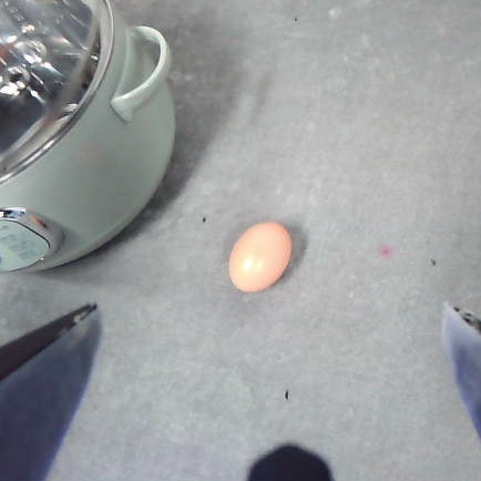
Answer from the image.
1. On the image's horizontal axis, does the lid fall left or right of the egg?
Left.
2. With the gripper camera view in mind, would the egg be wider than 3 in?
No.
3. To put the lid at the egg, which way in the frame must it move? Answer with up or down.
Down.
